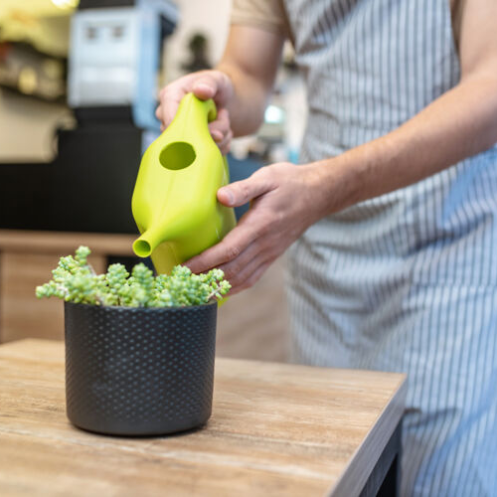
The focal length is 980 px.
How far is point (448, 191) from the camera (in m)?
1.437
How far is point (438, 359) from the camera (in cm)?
141.0
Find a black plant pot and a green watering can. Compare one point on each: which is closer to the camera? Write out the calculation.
Black plant pot: pixel (139, 368), depth ~ 92.8 cm
Green watering can: pixel (182, 189), depth ~ 103.5 cm
Comparison: 92.8 < 103.5
Answer: black plant pot
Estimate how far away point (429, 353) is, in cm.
141.7
